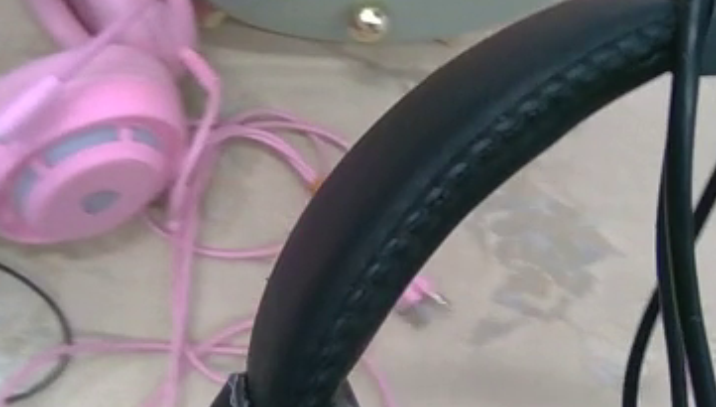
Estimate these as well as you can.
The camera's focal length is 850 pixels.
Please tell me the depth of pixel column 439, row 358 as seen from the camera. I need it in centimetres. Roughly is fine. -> Approximately 47 cm
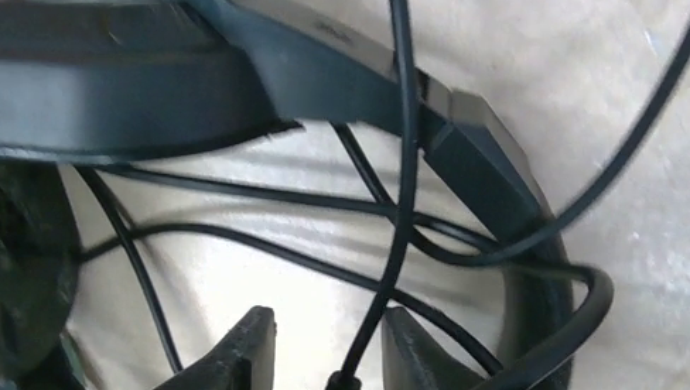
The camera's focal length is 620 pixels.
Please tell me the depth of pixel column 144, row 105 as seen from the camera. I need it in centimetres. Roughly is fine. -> Approximately 11 cm
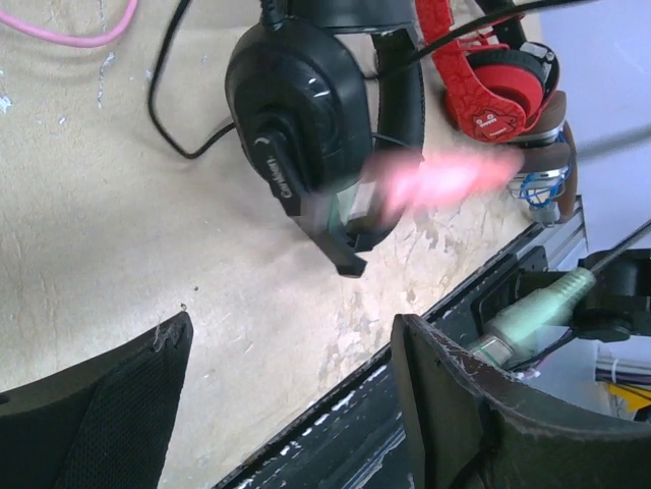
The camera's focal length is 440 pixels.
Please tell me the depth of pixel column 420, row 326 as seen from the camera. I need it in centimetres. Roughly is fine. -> Approximately 13 cm
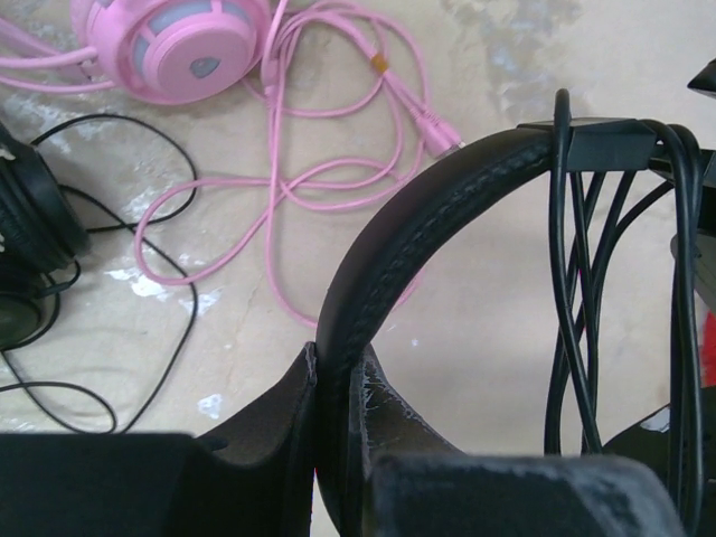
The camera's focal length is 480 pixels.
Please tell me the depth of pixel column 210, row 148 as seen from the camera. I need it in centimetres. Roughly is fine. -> Approximately 33 cm
